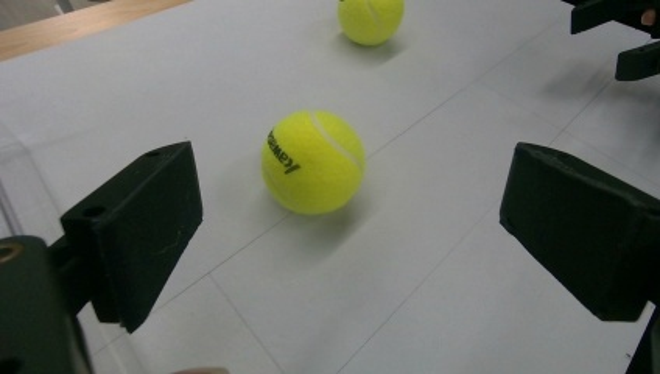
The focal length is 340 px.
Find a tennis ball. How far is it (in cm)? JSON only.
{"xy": [312, 151], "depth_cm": 19.0}
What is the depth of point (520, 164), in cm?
8.7
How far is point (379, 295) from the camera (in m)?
0.206
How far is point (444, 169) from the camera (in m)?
0.271
